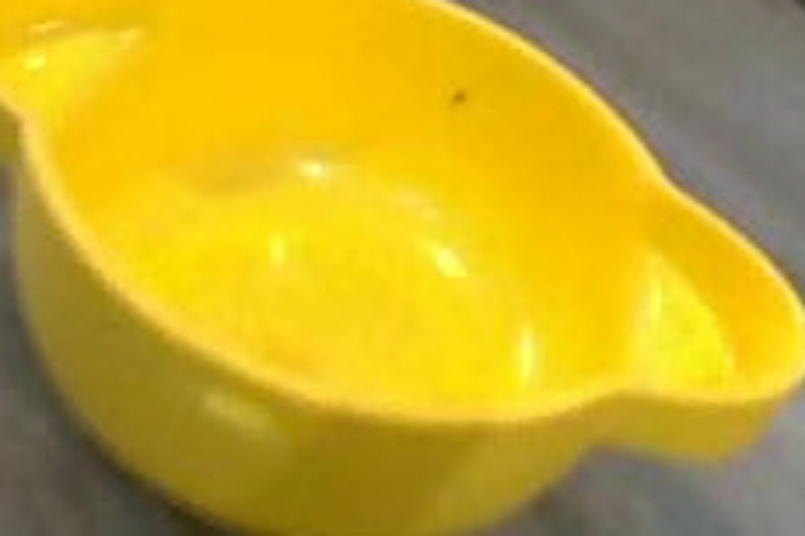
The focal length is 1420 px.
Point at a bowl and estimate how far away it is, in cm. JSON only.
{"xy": [348, 239], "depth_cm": 25.5}
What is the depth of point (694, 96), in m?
0.364
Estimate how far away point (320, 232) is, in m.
0.255
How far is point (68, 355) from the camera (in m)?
0.195
